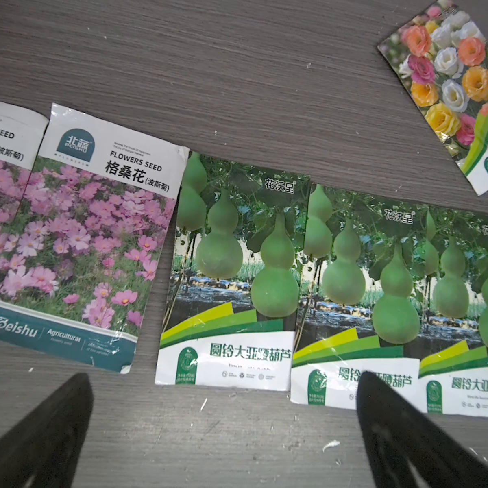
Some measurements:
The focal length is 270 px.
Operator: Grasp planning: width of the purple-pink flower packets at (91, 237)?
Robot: 110mm
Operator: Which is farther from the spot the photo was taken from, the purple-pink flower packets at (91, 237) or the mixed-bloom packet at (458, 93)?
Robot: The mixed-bloom packet
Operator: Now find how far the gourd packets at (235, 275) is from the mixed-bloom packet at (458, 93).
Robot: 287mm
